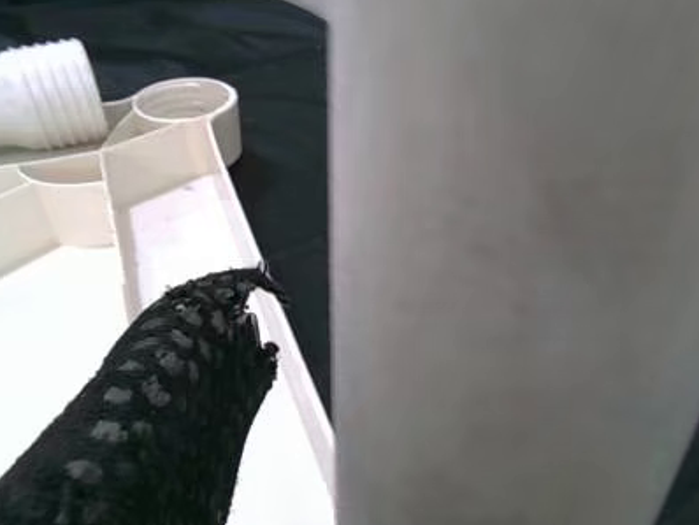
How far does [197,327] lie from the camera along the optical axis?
8.0 centimetres

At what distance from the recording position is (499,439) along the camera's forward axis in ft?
0.199

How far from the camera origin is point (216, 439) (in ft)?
0.256

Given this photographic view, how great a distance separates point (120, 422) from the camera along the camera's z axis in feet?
0.215

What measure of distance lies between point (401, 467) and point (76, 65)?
0.326 metres

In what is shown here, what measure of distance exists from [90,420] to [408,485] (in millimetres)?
29

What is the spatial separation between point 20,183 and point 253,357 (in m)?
0.264

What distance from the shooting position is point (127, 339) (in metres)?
0.077

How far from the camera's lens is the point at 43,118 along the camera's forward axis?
343 millimetres

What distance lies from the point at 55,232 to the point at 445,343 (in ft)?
0.958

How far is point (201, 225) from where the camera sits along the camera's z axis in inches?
13.33

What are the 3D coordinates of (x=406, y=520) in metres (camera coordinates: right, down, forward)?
(0.006, 0.025, 0.069)

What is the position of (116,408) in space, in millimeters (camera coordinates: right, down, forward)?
(-21, 13, 66)

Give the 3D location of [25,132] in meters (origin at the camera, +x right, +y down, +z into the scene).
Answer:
(-0.147, -0.060, 0.343)

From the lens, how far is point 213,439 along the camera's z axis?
3.03 inches

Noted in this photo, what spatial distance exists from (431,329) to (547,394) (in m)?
0.011

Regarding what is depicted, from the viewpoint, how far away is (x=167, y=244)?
0.325 m
